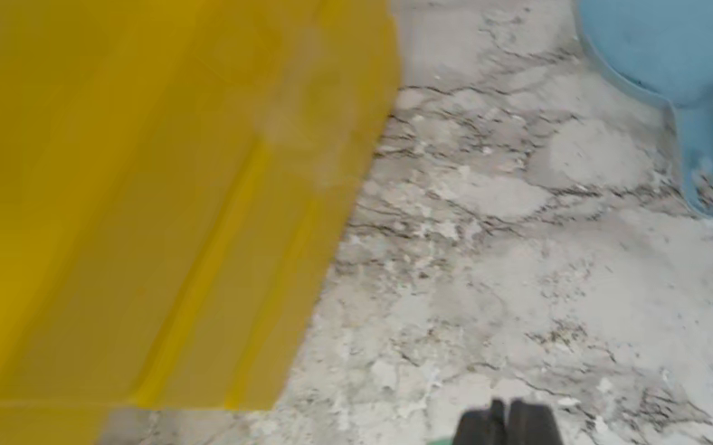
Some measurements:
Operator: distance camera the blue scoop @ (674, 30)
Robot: It's roughly 0.38 m from the lens.
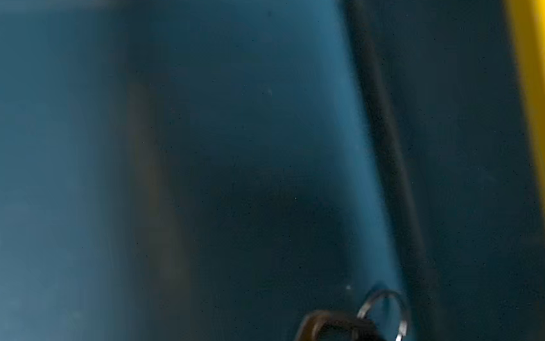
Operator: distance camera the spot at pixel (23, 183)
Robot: It's roughly 0.12 m from the lens.
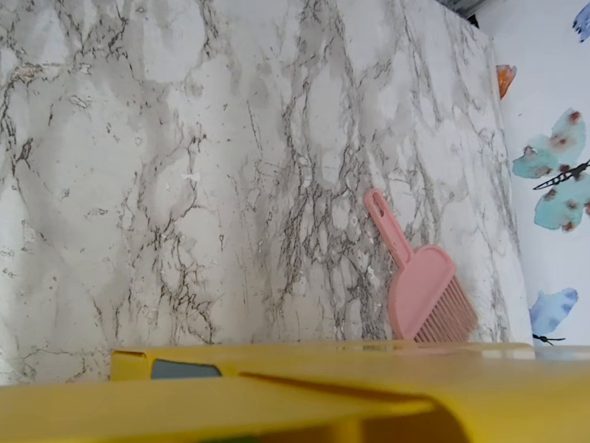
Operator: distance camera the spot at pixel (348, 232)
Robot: It's roughly 0.38 m from the lens.
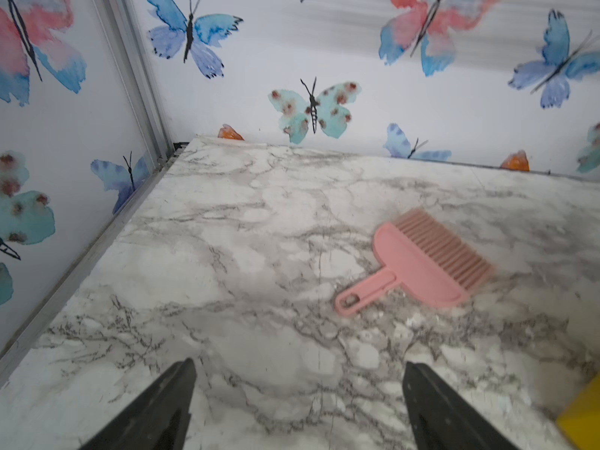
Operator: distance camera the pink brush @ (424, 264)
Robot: It's roughly 0.29 m from the lens.
